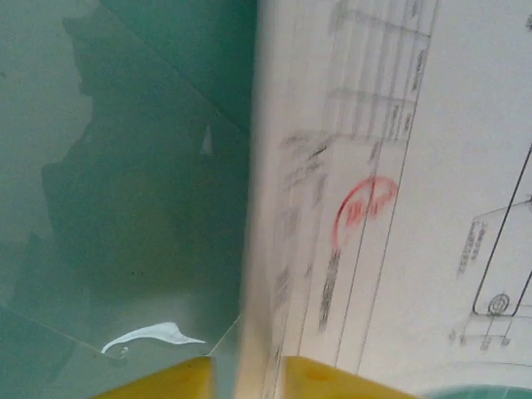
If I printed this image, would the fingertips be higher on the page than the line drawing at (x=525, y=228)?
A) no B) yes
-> A)
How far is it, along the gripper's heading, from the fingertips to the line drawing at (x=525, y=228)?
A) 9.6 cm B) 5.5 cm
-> B)
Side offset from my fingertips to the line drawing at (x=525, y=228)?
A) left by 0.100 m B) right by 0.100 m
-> B)
